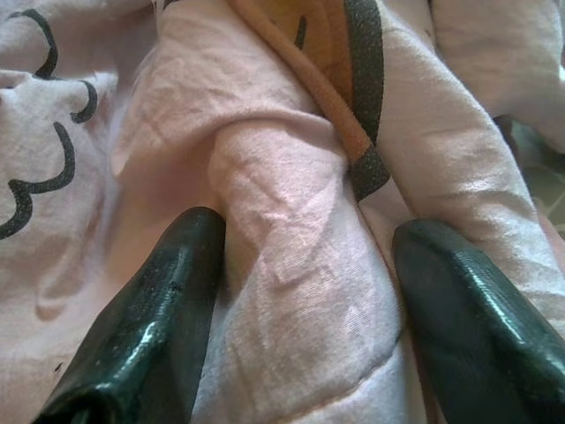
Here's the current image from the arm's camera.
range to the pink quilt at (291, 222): 8.0 centimetres.
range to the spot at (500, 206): 9.4 centimetres.
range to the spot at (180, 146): 9.5 centimetres.
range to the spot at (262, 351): 6.8 centimetres.
